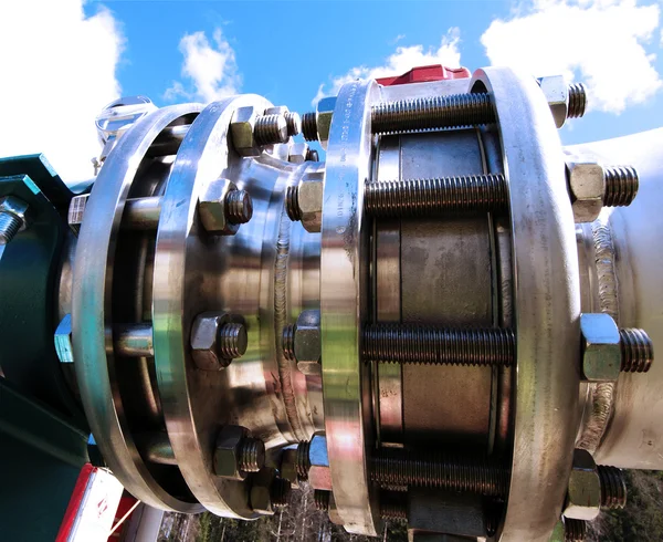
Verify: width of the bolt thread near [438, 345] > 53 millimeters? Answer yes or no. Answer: No.
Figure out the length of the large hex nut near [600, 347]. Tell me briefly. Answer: Probably 39 millimeters.
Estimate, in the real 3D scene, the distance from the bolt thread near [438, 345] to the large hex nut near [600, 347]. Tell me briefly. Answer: Around 95 millimeters.
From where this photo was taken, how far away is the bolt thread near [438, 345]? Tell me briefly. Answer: 367 millimeters.
